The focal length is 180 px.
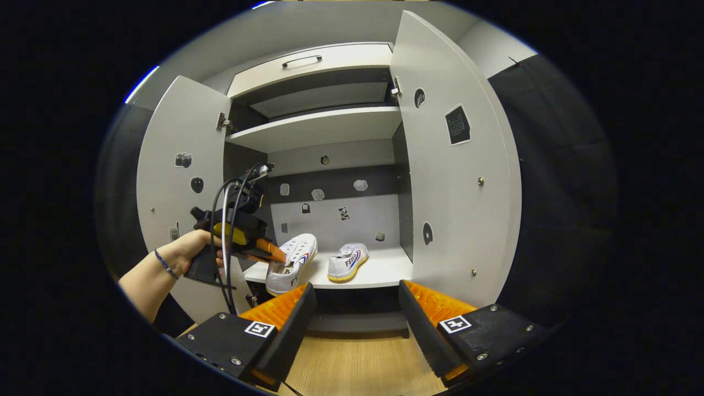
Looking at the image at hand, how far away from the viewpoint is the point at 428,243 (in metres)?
0.285

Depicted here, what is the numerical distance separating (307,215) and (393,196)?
0.344 metres

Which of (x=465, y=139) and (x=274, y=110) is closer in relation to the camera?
(x=465, y=139)

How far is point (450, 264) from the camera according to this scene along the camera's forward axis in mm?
194

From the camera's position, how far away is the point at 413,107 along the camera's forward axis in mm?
267

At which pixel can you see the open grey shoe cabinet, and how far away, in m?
(330,132), 0.519 m

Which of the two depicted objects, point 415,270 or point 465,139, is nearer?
point 465,139

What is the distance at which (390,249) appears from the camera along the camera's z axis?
61.3 cm

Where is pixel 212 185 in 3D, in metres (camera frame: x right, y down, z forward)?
(-0.384, -0.054, 0.367)

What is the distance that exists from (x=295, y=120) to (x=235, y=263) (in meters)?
0.496

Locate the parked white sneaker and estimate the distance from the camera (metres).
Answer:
(345, 261), 0.442 metres

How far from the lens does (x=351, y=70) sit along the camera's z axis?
14.92 inches

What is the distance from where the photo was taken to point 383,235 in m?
0.669

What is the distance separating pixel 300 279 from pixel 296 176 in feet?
1.409

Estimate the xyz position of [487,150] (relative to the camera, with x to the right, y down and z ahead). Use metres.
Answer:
(0.113, -0.049, 0.110)

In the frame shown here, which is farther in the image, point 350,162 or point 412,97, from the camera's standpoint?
point 350,162

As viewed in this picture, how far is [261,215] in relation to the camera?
613 mm

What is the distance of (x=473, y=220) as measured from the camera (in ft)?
0.483

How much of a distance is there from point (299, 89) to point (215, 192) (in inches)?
18.02
